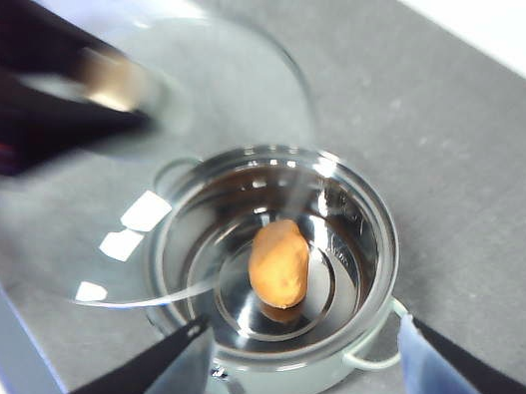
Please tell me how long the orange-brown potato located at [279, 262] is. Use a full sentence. The longest measurement of the orange-brown potato located at [279, 262] is around 8.8 centimeters.
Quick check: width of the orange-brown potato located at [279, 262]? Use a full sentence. The estimated width of the orange-brown potato located at [279, 262] is 5.9 centimeters.
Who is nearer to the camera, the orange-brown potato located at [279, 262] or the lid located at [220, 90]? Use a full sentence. Comparing the orange-brown potato located at [279, 262] and the lid located at [220, 90], the smaller distance from the camera belongs to the orange-brown potato.
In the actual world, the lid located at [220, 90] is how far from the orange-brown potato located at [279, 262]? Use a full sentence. Taking depth into account, the lid located at [220, 90] and the orange-brown potato located at [279, 262] are 38.6 centimeters apart.
